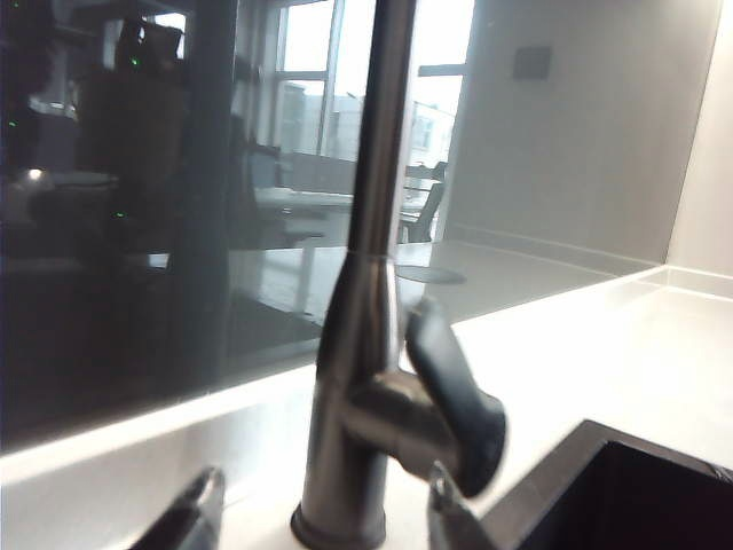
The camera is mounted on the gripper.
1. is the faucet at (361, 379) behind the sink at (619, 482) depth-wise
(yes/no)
no
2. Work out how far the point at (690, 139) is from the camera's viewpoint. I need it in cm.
The camera is 115.9 cm from the point at (690, 139).
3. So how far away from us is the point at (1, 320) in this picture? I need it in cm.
Looks like 21.0 cm.
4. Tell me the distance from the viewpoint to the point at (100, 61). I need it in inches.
Maybe 8.7 in.
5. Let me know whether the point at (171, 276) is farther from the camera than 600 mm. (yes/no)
no
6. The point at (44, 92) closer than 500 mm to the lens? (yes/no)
yes
